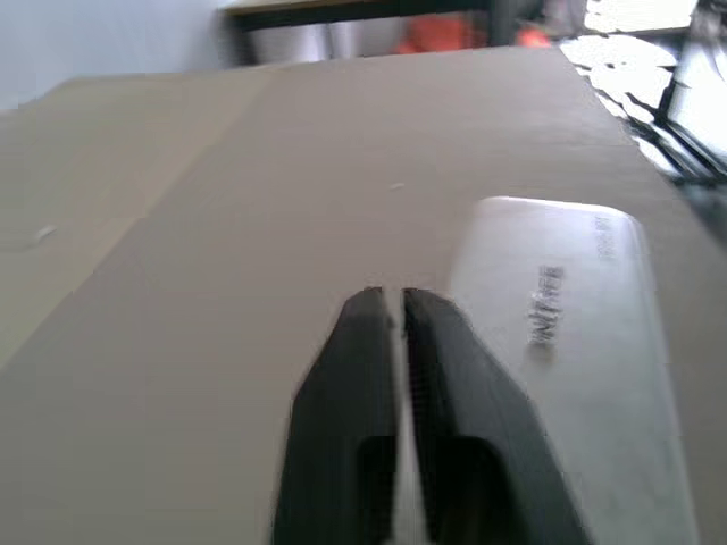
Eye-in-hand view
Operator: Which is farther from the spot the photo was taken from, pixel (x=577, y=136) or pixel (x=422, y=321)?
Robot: pixel (x=577, y=136)
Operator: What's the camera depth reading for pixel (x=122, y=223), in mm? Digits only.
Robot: 355
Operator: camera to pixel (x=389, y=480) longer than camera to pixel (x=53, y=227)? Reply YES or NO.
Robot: NO
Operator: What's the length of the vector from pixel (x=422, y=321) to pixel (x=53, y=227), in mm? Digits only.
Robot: 393
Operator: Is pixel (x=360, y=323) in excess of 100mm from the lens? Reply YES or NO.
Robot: NO
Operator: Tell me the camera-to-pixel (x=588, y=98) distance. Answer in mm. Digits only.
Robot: 443
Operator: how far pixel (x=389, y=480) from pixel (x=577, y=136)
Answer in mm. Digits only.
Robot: 384
